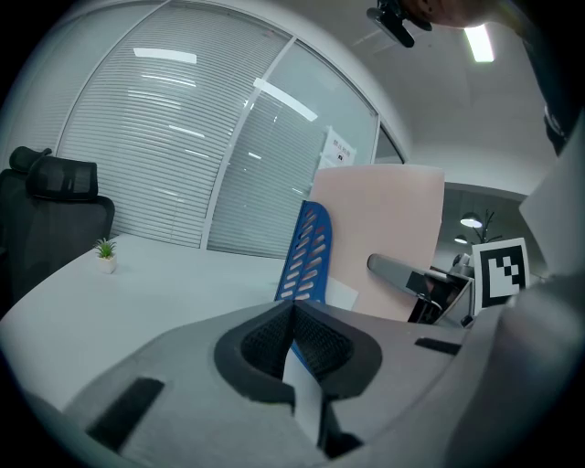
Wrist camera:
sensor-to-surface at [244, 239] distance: 74.4 cm.
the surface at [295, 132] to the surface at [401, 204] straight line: 82.0 cm.
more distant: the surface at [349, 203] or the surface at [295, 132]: The surface at [295, 132].
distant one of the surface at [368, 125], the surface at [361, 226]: The surface at [368, 125].
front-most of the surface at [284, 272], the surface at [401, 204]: The surface at [401, 204].
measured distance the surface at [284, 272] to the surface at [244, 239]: 51.1 cm.
